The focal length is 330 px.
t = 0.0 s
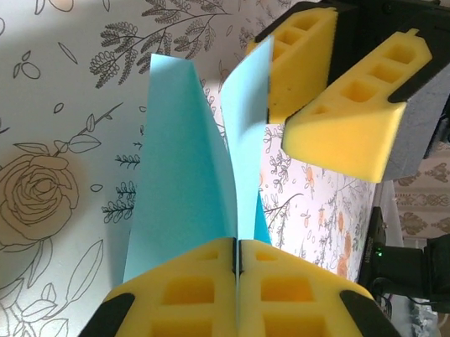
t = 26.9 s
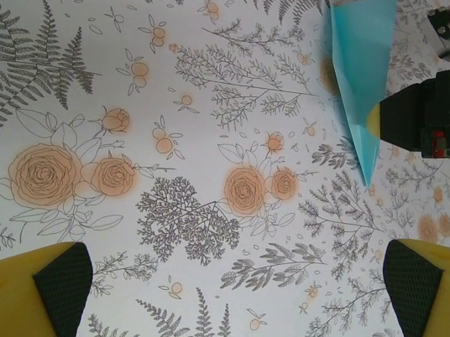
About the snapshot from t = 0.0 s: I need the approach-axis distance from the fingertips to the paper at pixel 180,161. Roughly 1.3 inches ahead of the tips.
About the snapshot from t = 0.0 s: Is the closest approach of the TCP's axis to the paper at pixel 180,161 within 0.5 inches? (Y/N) N.
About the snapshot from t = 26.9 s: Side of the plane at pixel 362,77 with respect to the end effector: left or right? Confirmed: right.
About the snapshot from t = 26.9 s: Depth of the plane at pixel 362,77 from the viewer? About 13.7 inches from the camera.
